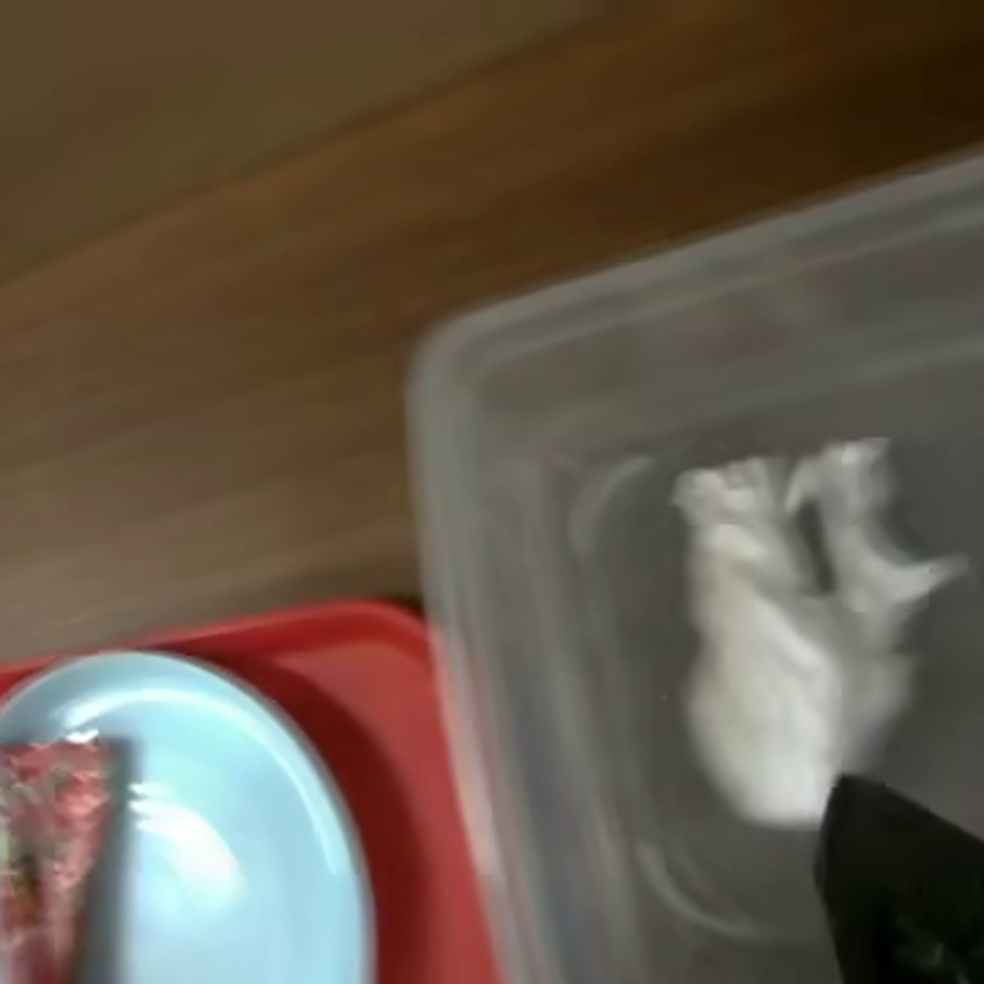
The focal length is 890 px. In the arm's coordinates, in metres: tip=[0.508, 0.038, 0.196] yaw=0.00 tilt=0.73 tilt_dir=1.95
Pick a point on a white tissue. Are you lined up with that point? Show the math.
White tissue: at (796, 695)
Going straight down, the gripper lands at: (597, 749)
Error right in the picture: about 0.057 m
Error up in the picture: about 0.016 m
Picture right, in the arm's axes = (cos(yaw), sin(yaw)) = (cos(0.00), sin(0.00)) = (1.000, 0.000)
Picture up, in the arm's axes = (-sin(yaw), cos(yaw)) = (0.000, 1.000)
Move = error right * picture right + error up * picture up = 0.057 * (1.000, 0.000) + 0.016 * (0.000, 1.000) = (0.057, 0.016) m
Target = tip + move = (0.508, 0.038) + (0.057, 0.016) = (0.565, 0.054) m
Distance to move = sqrt(0.057^2 + 0.016^2) = 0.059 m
Lined up (within 0.02 m)? 0.059 >= 0.02, so no
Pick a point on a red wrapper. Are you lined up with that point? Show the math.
Red wrapper: at (50, 777)
Going straight down, the gripper lands at: (597, 749)
Error right in the picture: about -0.199 m
Error up in the picture: about -0.013 m
Picture right, in the arm's axes = (cos(yaw), sin(yaw)) = (cos(0.00), sin(0.00)) = (1.000, 0.000)
Picture up, in the arm's axes = (-sin(yaw), cos(yaw)) = (0.000, 1.000)
Move = error right * picture right + error up * picture up = -0.199 * (1.000, 0.000) + (-0.013) * (0.000, 1.000) = (-0.199, -0.013) m
Target = tip + move = (0.508, 0.038) + (-0.199, -0.013) = (0.309, 0.025) m
Distance to move = sqrt((-0.199)^2 + (-0.013)^2) = 0.199 m
Lined up (within 0.02 m)? 0.199 >= 0.02, so no
